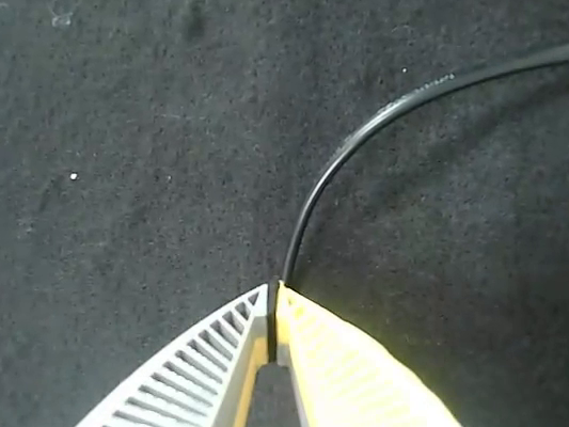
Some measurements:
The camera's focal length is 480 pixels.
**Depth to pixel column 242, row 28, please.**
0.148 m.

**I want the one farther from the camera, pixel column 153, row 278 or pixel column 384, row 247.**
Pixel column 153, row 278.

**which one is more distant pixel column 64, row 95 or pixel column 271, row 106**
Pixel column 64, row 95.

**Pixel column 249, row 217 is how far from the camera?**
0.143 m.

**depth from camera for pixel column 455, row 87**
0.128 m.

